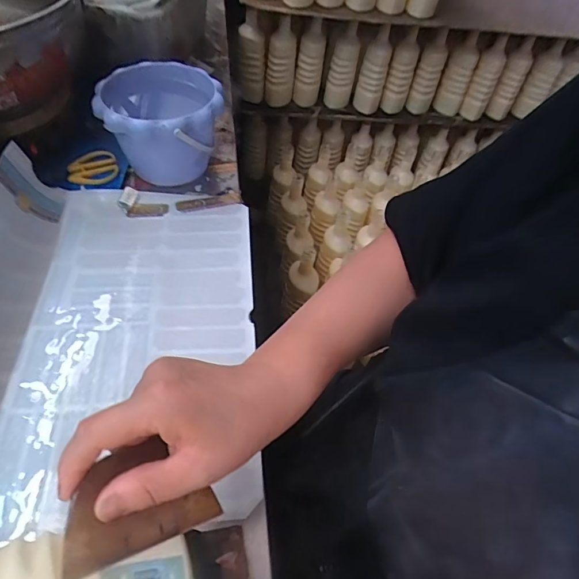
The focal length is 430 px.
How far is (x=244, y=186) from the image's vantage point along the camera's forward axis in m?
1.437

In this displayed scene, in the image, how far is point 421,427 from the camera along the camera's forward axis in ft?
0.822

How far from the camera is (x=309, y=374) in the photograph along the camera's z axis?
0.300m

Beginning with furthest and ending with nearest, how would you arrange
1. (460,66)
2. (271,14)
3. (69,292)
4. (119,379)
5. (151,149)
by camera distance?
(460,66), (271,14), (151,149), (69,292), (119,379)

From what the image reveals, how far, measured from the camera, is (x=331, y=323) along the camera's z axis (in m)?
0.331

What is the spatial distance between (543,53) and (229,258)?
123.8cm

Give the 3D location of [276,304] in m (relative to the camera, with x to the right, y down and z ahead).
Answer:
(-0.039, 0.046, 1.285)

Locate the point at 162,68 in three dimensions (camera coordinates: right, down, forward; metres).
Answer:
(-0.170, -0.296, 0.572)

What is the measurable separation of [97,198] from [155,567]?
18.07 inches

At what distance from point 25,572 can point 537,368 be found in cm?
27.2

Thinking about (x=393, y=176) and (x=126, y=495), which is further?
(x=393, y=176)

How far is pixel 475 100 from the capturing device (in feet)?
4.226

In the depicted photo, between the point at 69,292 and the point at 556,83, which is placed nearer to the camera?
the point at 69,292

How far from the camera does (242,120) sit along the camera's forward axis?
125.3cm

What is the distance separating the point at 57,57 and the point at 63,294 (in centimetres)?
26.9

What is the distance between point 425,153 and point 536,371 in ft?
4.342

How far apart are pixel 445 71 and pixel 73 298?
1.253m

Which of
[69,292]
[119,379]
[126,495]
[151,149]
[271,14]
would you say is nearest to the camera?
[126,495]

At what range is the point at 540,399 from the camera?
199 mm

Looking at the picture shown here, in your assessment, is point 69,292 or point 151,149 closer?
point 69,292

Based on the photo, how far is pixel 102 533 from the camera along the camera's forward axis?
232 mm

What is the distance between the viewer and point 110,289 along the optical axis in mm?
478

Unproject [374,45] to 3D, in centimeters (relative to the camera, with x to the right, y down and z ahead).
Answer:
(23.7, -68.1, 119.4)
